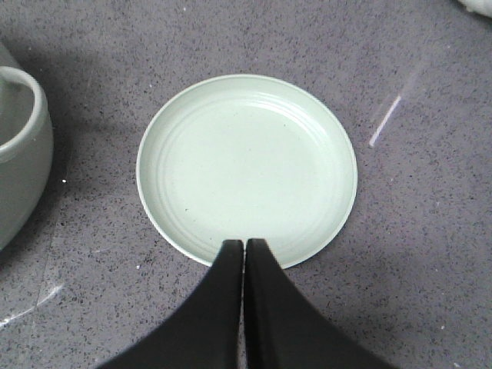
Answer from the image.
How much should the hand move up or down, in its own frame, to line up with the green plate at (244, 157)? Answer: down 1.9 inches
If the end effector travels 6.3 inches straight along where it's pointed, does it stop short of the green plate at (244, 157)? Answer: yep
